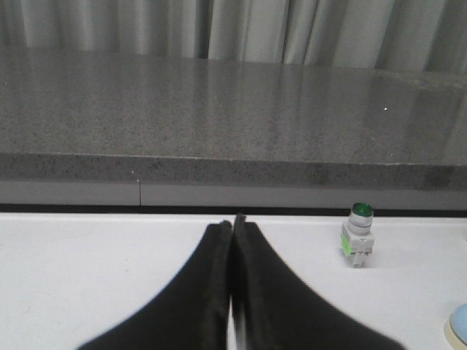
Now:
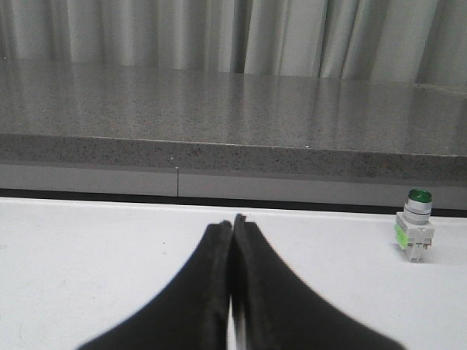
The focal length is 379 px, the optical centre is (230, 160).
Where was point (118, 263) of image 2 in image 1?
[81, 284]
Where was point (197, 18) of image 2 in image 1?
[158, 1]
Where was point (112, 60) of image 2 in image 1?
[71, 43]
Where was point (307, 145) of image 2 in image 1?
[263, 156]
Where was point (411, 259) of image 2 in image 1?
[354, 265]
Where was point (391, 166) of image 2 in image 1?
[340, 175]
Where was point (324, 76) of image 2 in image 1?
[287, 61]
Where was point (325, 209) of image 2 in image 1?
[281, 212]
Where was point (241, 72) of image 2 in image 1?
[204, 57]
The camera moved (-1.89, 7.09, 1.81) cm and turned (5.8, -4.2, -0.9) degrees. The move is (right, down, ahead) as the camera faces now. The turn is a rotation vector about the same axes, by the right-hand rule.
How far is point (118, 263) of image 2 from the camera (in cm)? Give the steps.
Same point in image 1: (81, 284)
Lens distortion: small
Corrected for the turn = (81, 284) rotated by (-5.8, 4.2, 0.9) degrees = (105, 322)
Parallax in y = 322 - 263 = 59 px
Pixels from centre = 322 - 160 = 162 px
Depth = (focal length * move down - pixels from centre * move ahead) / parallax = (379 * 7.09 - 162 * 1.81) / 59 = (2687.11 - 293.22) / 59 = 2393.89 / 59 = 40.6 cm
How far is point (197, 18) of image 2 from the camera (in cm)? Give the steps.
Same point in image 1: (158, 1)
Lens distortion: small
Corrected for the turn = (158, 1) rotated by (-5.8, 4.2, 0.9) degrees = (191, 45)
Parallax in y = 45 - 18 = 27 px
Pixels from centre = 45 - 160 = -115 px
Depth = (focal length * move down - pixels from centre * move ahead) / parallax = (379 * 7.09 - (-115) * 1.81) / 27 = (2687.11 - (-208.15)) / 27 = 2895.26 / 27 = 107.2 cm
